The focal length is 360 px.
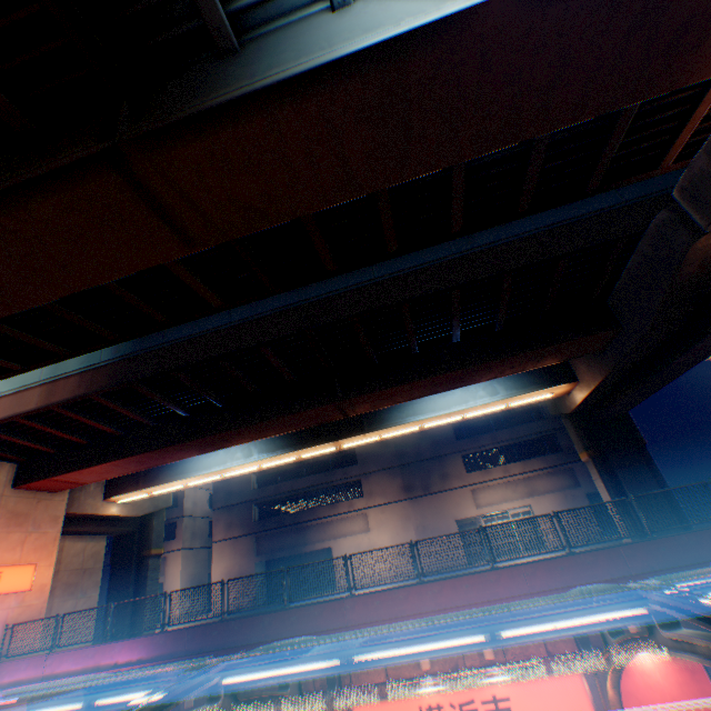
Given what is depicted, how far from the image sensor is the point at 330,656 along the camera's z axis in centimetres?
600

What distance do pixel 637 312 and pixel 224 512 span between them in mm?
37042

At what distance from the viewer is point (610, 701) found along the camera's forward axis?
8352 millimetres

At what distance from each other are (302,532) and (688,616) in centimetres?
3339

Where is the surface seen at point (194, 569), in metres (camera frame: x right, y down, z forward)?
(-16.13, 21.49, 35.72)

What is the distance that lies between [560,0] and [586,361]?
15467 mm

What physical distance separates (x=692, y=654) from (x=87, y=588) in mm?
28734

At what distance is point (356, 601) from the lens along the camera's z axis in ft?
39.8

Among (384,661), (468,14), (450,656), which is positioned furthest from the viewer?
(450,656)

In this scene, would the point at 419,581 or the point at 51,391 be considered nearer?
the point at 419,581

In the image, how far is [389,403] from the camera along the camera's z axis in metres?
16.0

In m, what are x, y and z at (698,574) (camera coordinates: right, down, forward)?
(7.18, 4.60, 7.45)

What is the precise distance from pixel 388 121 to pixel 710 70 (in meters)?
5.11

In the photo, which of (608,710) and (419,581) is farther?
(419,581)

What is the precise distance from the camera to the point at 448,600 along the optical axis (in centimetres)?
1152

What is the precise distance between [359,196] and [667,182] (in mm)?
11529

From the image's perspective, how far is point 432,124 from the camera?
5480 millimetres

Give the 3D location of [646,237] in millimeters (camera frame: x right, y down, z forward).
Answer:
(8932, -3638, 10930)

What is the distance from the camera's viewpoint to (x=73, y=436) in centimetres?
1602

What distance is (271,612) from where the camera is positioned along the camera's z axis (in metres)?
12.6

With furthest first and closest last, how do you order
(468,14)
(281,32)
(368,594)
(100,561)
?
(100,561) → (368,594) → (281,32) → (468,14)

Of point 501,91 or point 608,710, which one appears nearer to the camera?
point 501,91

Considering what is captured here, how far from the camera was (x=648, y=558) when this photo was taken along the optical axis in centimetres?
1081
